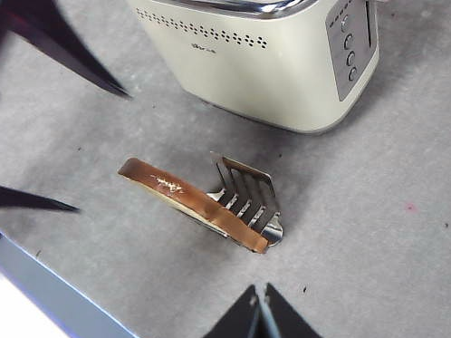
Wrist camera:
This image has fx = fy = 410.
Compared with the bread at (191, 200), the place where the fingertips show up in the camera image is lower.
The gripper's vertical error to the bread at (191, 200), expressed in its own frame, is 33 millimetres down.
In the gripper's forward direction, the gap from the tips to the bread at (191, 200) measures 199 millimetres.
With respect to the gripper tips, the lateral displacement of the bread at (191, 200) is 55 millimetres left.
